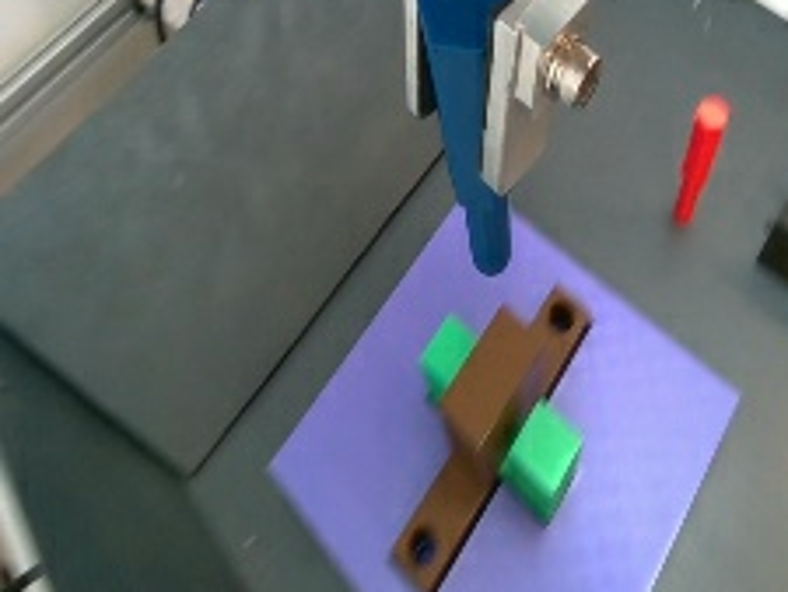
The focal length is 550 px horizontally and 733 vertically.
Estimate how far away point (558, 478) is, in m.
0.304
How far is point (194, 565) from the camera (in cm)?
38.0
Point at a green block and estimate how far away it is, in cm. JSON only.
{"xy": [541, 467], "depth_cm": 30.8}
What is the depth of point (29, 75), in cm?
69.2
